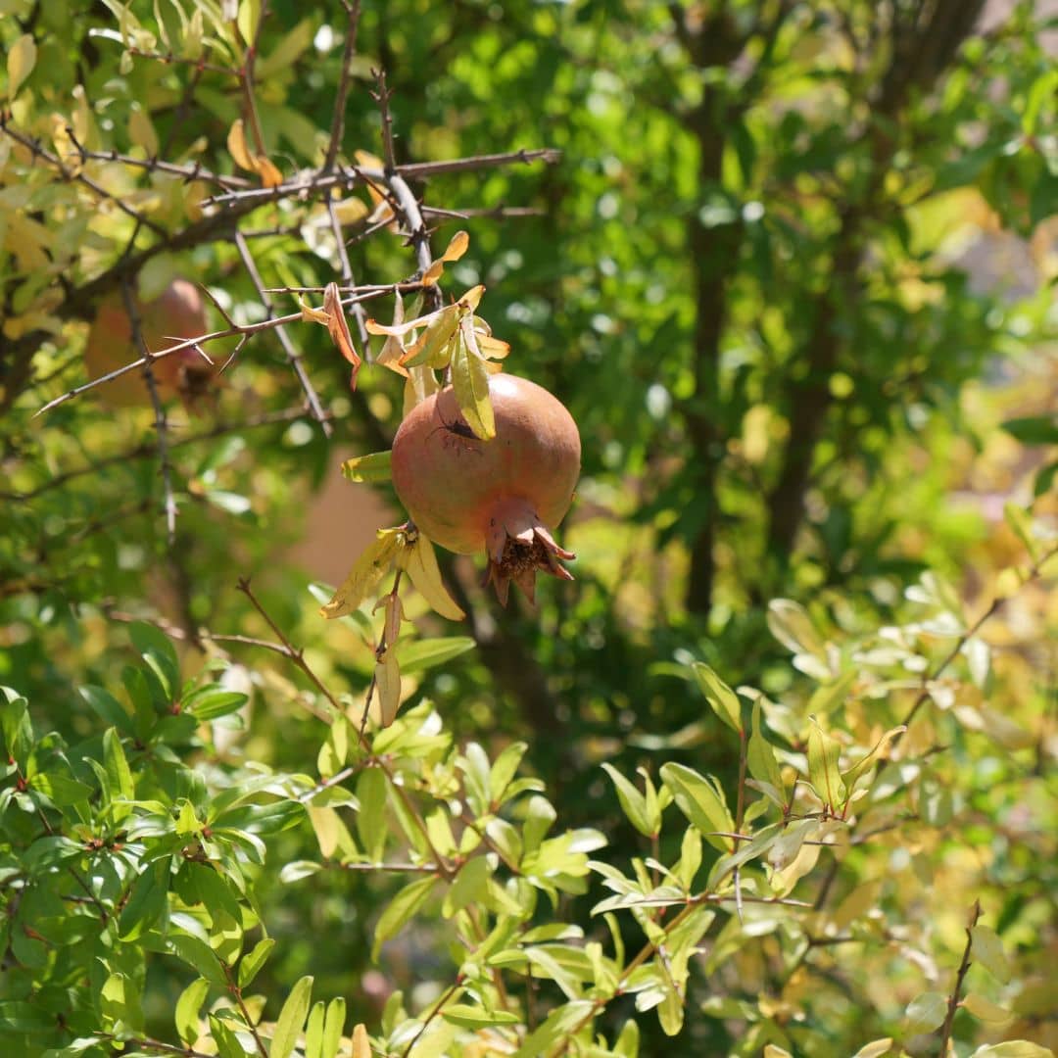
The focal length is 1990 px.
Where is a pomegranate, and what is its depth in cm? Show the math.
Location: (492, 478)
Edges: (444, 389), (568, 580)
Size in the image = √((568 − 444)² + (580 − 389)²) = 228 px
Actual size ≈ 8.5 cm
Distance = focal length × actual size ÷ size in the image = 1990 × 8.5 ÷ 228 = 74.2 cm
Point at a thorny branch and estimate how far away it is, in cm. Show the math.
Location: (158, 408)
Edges: (126, 277), (170, 546)
Size in the image = √((170 − 126)² + (546 − 277)²) = 273 px
Actual size ≈ 13.1 cm
Distance = focal length × actual size ÷ size in the image = 1990 × 13.1 ÷ 273 = 95.5 cm
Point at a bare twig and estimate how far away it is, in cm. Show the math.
Location: (379, 175)
Edges: (204, 201), (559, 154)
Size in the image = √((559 − 204)² + (201 − 154)²) = 358 px
Actual size ≈ 16.3 cm
Distance = focal length × actual size ÷ size in the image = 1990 × 16.3 ÷ 358 = 90.6 cm
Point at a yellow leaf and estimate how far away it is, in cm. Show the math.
Location: (473, 391)
Edges: (460, 334), (486, 440)
Size in the image = √((486 − 460)² + (440 − 334)²) = 109 px
Actual size ≈ 3.9 cm
Distance = focal length × actual size ÷ size in the image = 1990 × 3.9 ÷ 109 = 71.2 cm
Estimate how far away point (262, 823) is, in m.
0.83
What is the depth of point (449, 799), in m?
0.96
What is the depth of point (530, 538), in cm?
74.0
